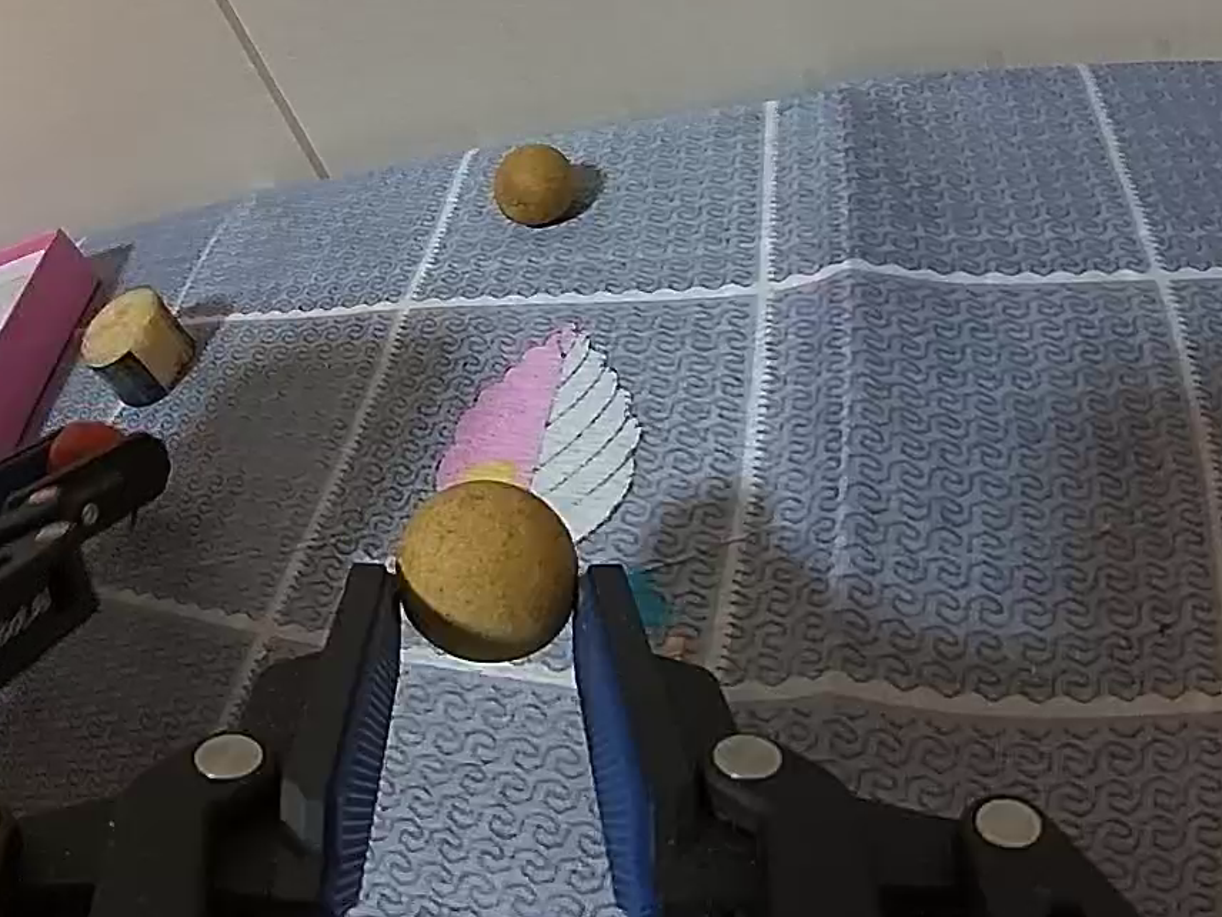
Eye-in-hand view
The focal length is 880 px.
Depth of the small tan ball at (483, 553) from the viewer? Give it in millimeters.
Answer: Around 116 mm.
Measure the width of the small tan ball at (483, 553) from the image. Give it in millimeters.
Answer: Around 24 mm.
